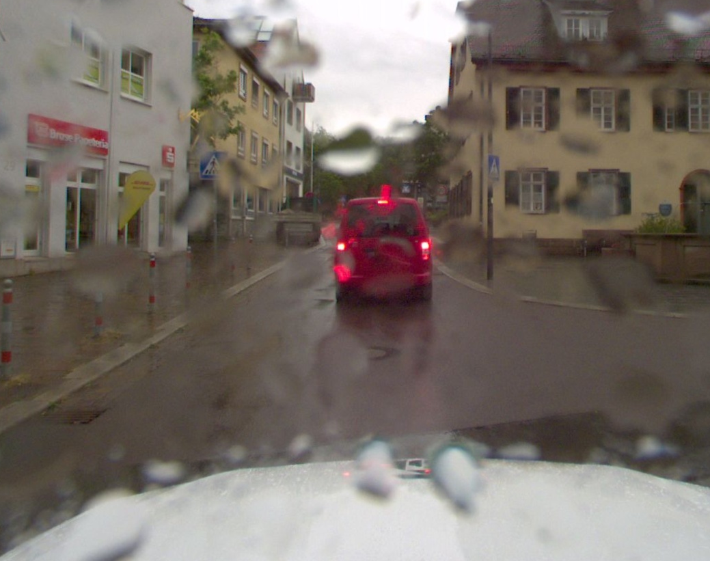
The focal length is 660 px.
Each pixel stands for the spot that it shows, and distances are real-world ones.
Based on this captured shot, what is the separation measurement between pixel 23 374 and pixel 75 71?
1366 centimetres

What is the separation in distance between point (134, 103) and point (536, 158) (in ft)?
45.2

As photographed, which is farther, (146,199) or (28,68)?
(146,199)

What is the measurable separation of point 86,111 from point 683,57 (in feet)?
66.4

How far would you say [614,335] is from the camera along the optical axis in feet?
26.4

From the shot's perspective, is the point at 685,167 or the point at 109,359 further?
the point at 685,167

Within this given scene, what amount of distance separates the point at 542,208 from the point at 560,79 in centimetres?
480

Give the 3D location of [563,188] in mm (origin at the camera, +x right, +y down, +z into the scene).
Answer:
(7816, -3357, 23676)

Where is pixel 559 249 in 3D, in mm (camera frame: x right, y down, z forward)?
(7615, -1121, 23785)

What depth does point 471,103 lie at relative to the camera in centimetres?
2589

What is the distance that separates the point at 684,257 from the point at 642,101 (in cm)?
1163

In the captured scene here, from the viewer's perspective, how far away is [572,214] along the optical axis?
23.7m

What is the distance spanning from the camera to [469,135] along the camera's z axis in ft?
82.8

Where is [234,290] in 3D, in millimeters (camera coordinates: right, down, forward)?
(-2345, 145, 13791)

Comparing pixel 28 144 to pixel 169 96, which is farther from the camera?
pixel 169 96

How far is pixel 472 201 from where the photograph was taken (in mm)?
24537

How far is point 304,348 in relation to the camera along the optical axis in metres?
7.93

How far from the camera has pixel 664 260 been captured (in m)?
14.2

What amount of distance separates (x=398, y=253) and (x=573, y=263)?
1463 cm

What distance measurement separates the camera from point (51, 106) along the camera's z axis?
16833 mm

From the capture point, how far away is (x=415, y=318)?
10.3 meters

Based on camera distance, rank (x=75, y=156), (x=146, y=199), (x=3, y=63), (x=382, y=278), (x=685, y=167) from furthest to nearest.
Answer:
(x=685, y=167) > (x=146, y=199) > (x=75, y=156) > (x=3, y=63) > (x=382, y=278)

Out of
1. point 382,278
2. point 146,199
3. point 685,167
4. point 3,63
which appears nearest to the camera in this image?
point 382,278
